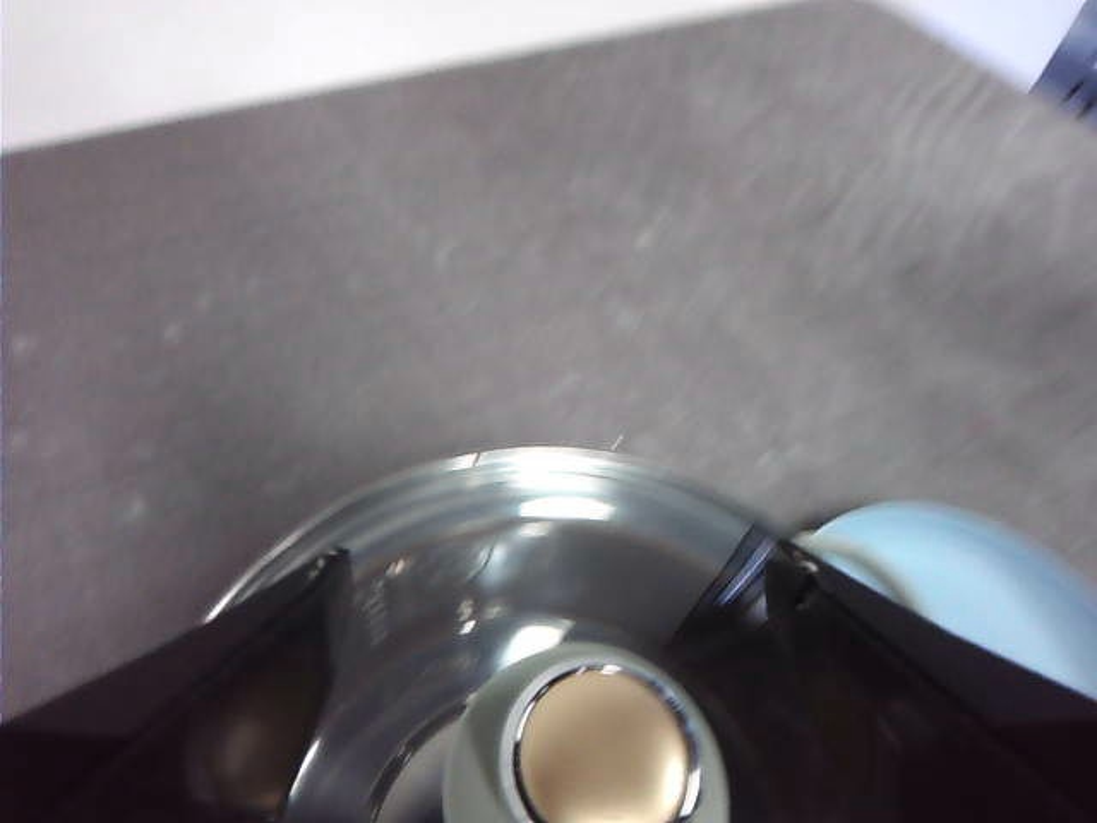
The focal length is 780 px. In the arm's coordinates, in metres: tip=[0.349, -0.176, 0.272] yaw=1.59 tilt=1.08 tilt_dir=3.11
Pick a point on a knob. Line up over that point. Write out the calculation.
Knob: pixel (600, 755)
Spot straight below the gripper: (534, 703)
Offset right in the picture: about 0.015 m
Offset up in the picture: about -0.010 m
Picture right, in the arm's axes = (cos(yaw), sin(yaw)) = (cos(1.59), sin(1.59)) = (-0.019, 1.000)
Picture up, in the arm's axes = (-sin(yaw), cos(yaw)) = (-1.000, -0.019)
Move = offset right * picture right + offset up * picture up = 0.015 * (-0.019, 1.000) + (-0.010) * (-1.000, -0.019) = (0.010, 0.015) m
Target = tip + move = (0.349, -0.176) + (0.010, 0.015) = (0.359, -0.161) m
Length of the move = sqrt(0.010^2 + 0.015^2) = 0.018 m
Already lined up (within 0.02 m)? 0.018 < 0.02, so yes
